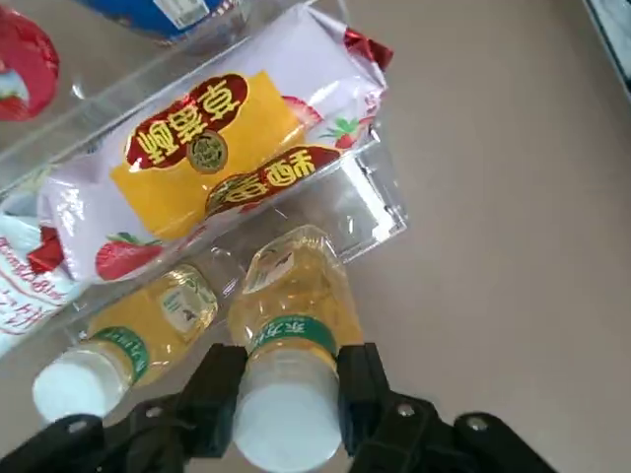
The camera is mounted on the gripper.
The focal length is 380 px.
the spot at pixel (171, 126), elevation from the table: 173 mm.
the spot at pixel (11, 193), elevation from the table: 157 mm.
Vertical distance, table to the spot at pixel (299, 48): 171 mm.
